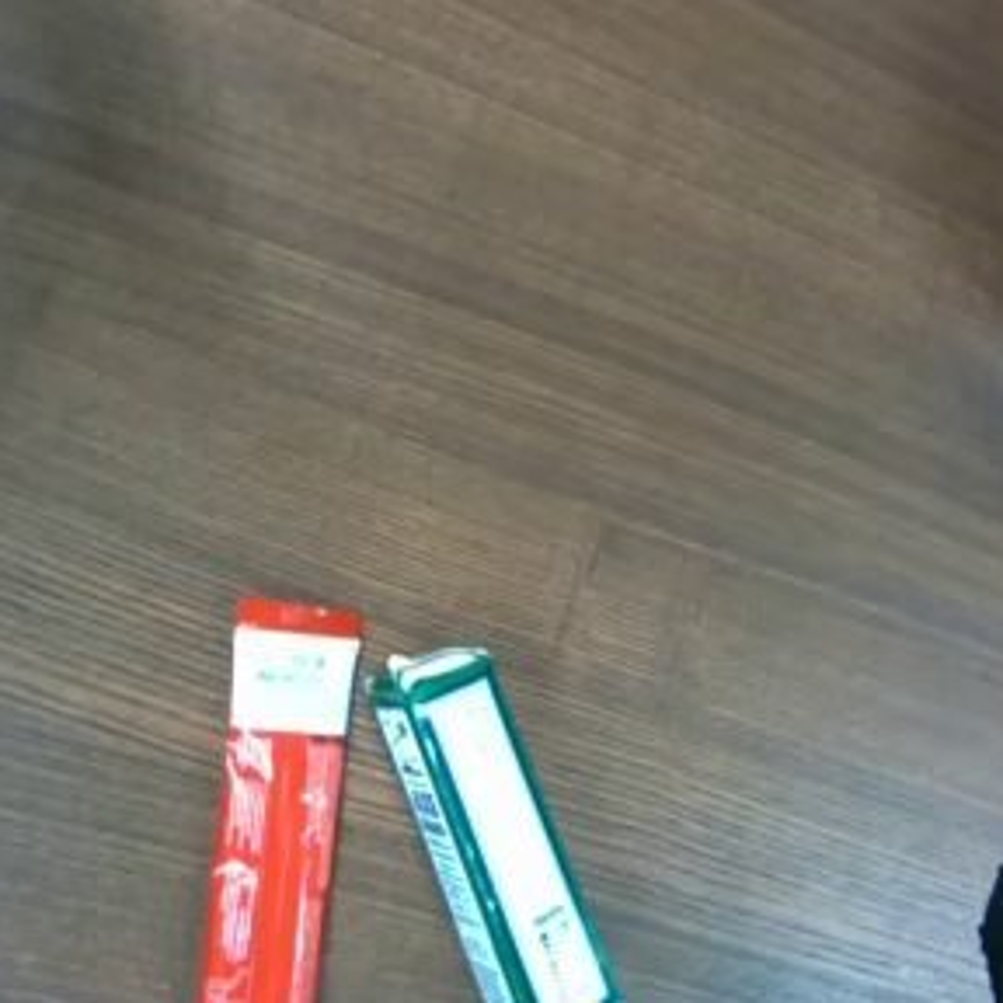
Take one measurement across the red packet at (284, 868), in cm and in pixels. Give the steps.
Actual size ≈ 2.8 cm
Endpoints: (215, 862), (329, 873)
Apparent size = sqrt((329 - 215)^2 + (873 - 862)^2) = 115 px
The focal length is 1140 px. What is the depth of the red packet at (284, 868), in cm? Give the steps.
Depth = focal length * actual size / apparent size = 1140 * 2.8 / 115 = 27.8 cm
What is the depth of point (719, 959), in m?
0.317
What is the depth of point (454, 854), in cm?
27.5
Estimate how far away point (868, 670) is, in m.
0.345
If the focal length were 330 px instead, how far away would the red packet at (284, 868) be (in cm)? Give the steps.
Depth = focal length * actual size / apparent size = 330 * 2.8 / 115 = 8.0 cm
